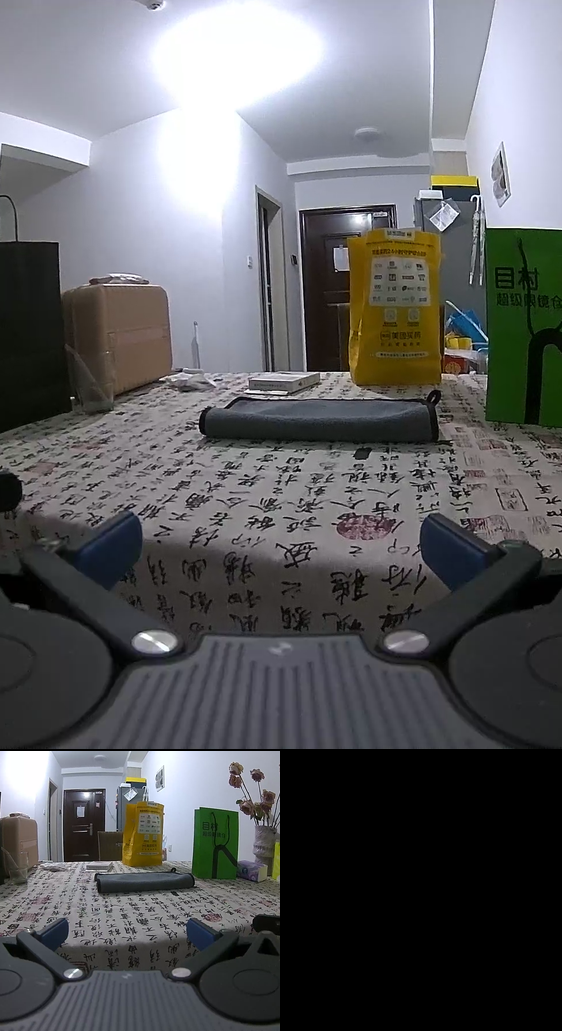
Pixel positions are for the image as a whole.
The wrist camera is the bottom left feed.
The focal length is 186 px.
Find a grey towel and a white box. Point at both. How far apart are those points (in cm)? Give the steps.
Grey towel: at (145, 882), depth ≈ 50.9 cm
White box: at (99, 865), depth ≈ 75.9 cm
Difference across the image ≈ 17.5 cm
Depth difference = 75.9 − 50.9 = 25.0 cm
Distance = √(difference across the image² + depth difference²) = √(17.5² + 25.0²) = 30.5 cm
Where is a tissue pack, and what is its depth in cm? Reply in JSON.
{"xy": [251, 870], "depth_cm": 60.9}
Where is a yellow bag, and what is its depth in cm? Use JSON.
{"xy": [144, 835], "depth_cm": 82.7}
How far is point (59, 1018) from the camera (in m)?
0.036
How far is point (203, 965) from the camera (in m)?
0.062
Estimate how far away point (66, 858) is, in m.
4.805
